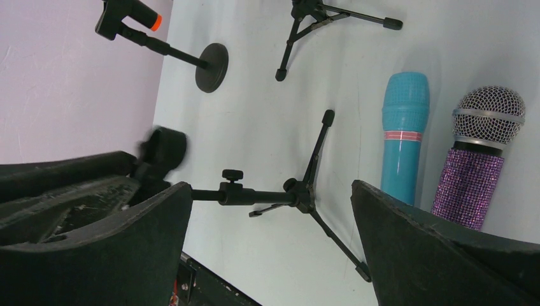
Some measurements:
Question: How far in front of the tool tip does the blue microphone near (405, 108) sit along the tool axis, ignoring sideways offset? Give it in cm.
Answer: 12.8 cm

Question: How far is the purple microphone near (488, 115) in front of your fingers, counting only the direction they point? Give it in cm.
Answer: 8.2 cm

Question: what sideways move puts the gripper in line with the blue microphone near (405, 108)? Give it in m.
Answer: right by 0.135 m

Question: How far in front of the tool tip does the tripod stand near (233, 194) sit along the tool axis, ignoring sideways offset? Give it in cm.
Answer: 6.2 cm

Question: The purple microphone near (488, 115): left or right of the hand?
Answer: right

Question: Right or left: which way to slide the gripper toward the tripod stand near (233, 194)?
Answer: left

